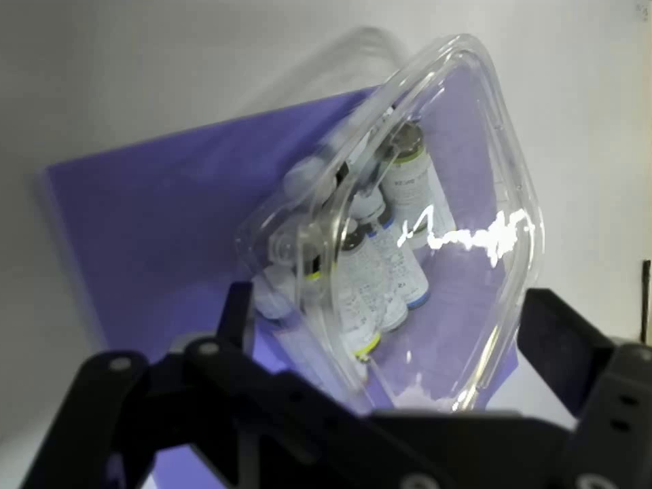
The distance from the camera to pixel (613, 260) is 71 cm.
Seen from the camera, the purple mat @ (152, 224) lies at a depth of 19 cm.
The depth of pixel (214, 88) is 21 cm.
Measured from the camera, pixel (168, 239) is 20 cm away.
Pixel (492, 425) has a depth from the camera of 10 cm.
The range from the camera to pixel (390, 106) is 25 cm.
